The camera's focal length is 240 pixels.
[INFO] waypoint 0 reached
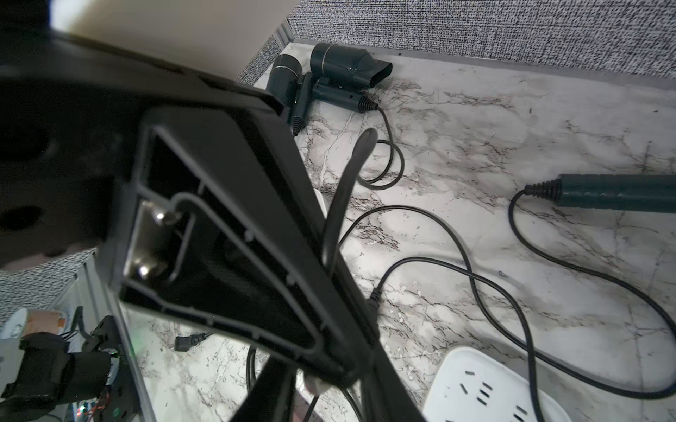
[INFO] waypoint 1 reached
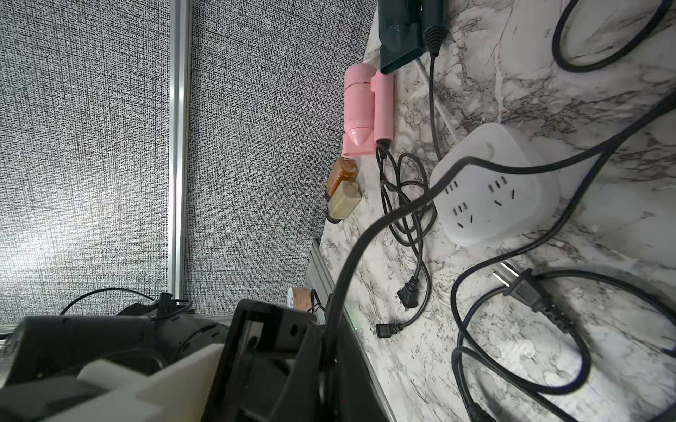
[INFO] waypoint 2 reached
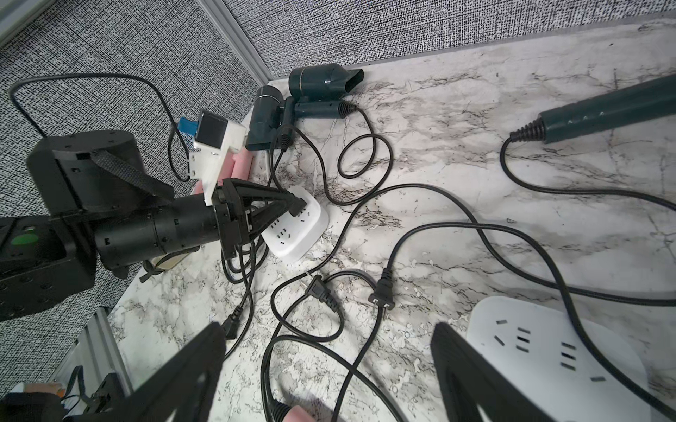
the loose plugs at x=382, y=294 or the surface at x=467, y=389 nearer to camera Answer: the surface at x=467, y=389
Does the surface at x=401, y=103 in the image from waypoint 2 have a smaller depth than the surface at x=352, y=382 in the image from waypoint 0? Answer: no
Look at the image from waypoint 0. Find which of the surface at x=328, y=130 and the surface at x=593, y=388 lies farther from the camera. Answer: the surface at x=328, y=130
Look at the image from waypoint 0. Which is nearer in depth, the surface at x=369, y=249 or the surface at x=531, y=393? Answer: the surface at x=531, y=393
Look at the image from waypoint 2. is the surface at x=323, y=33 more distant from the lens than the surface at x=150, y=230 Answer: yes
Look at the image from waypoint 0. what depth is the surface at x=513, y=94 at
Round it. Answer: 36 cm
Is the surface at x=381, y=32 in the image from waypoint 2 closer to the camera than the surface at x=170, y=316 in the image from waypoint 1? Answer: no
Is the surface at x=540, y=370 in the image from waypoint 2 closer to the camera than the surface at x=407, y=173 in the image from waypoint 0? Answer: yes
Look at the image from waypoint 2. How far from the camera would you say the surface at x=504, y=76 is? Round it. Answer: 35 cm
